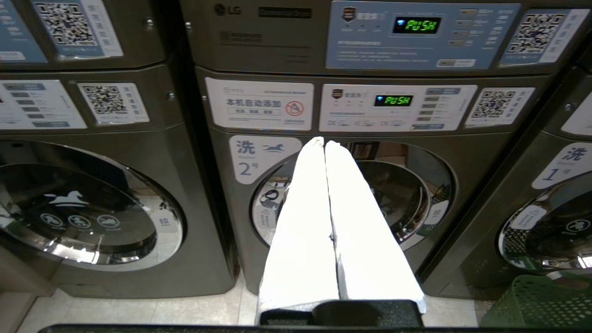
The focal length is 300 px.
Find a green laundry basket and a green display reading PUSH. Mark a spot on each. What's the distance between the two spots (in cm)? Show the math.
Green laundry basket: pixel (540, 300), depth ~ 104.2 cm
Green display reading PUSH: pixel (392, 99), depth ~ 55.3 cm
Gap across the image ~ 89.6 cm
Depth gap = 104.2 - 55.3 = 48.9 cm
Straight-line distance = sqrt(gap across the image**2 + depth gap**2) = sqrt(89.6**2 + 48.9**2) = 102.1 cm
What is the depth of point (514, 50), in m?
0.498
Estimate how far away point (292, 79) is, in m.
0.522
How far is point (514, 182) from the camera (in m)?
0.745
